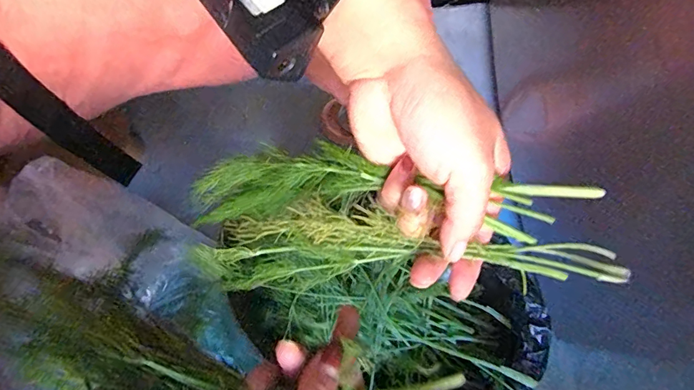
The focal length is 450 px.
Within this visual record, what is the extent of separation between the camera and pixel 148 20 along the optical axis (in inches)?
13.66

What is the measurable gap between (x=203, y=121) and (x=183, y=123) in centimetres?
3.2

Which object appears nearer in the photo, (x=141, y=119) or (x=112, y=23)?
(x=112, y=23)

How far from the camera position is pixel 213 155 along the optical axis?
0.73 meters

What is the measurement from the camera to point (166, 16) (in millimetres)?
345

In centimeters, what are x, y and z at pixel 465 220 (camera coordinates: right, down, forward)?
(6.0, 1.3, 22.7)

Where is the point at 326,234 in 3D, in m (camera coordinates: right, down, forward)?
(-0.011, 0.021, 0.238)

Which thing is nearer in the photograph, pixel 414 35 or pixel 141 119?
pixel 414 35

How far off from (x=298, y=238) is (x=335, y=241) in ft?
0.07

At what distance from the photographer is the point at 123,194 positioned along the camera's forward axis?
0.44m

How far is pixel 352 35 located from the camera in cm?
22.1

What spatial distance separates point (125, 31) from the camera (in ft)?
1.16

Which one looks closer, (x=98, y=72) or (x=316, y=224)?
(x=316, y=224)

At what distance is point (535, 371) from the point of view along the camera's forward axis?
41.7 centimetres

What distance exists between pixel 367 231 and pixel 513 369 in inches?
10.99

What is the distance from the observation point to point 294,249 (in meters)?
0.24

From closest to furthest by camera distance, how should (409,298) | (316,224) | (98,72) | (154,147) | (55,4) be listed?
(316,224), (55,4), (98,72), (409,298), (154,147)

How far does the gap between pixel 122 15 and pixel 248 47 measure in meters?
0.20

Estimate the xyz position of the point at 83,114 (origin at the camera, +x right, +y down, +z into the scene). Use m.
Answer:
(-0.256, -0.079, 0.437)

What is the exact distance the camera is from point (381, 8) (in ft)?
0.70

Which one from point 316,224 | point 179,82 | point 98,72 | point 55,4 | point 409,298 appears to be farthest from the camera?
point 409,298

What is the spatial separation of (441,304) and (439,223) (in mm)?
290

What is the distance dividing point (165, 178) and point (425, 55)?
22.56 inches
